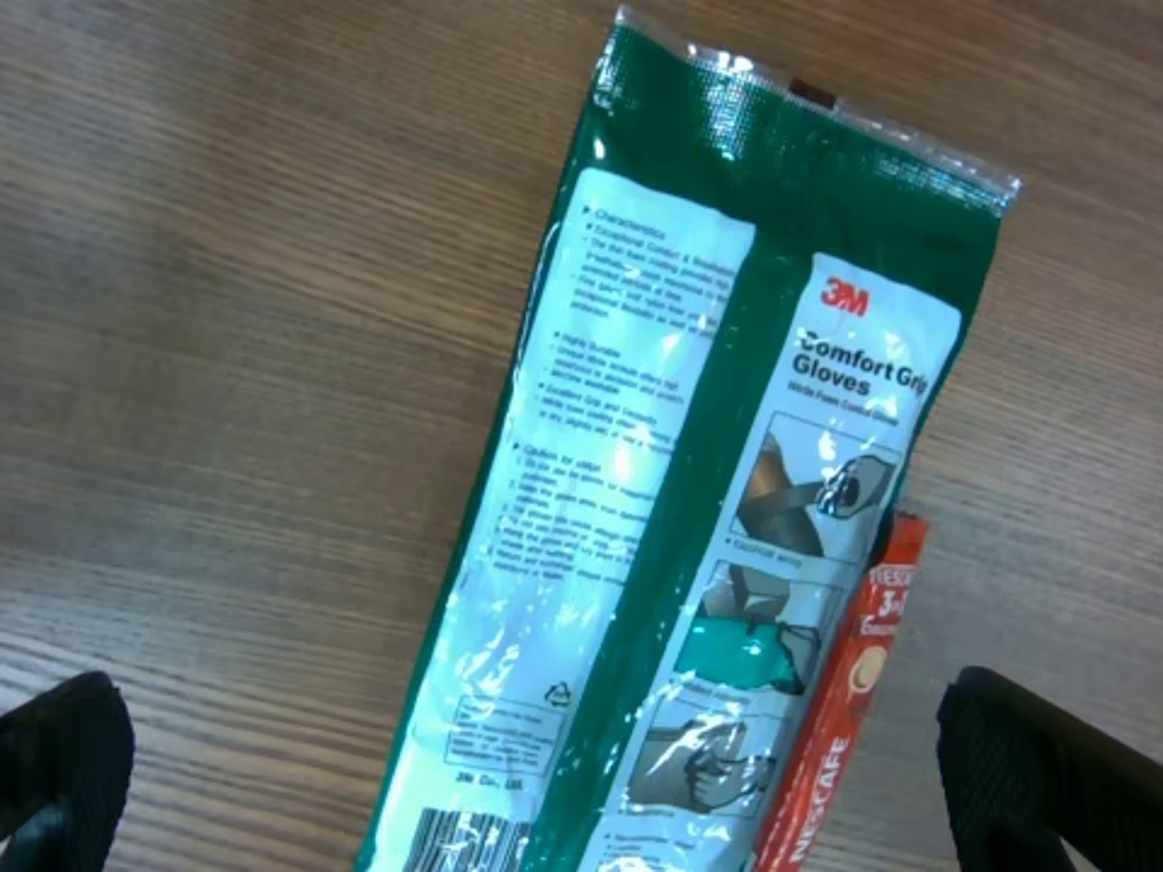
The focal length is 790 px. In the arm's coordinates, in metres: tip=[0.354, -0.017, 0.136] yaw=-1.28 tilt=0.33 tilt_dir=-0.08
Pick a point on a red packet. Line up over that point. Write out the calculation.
Red packet: pixel (863, 643)
Spot straight below the gripper: (479, 482)
Error right in the image ≈ 0.123 m
Error up in the image ≈ -0.053 m
Image right, in the arm's axes = (cos(yaw), sin(yaw)) = (cos(-1.28), sin(-1.28)) = (0.287, -0.958)
Image up, in the arm's axes = (-sin(yaw), cos(yaw)) = (0.958, 0.287)
Move = error right × image right + error up × image up = 0.123 × (0.287, -0.958) + (-0.053) × (0.958, 0.287) = (-0.015, -0.133) m
New position = tip + move = (0.354, -0.017) + (-0.015, -0.133) = (0.339, -0.150) m
Length of the move = √((-0.015)² + (-0.133)²) = 0.134 m
Lined up before the move (within 0.02 m)? 0.134 ≥ 0.02, so no
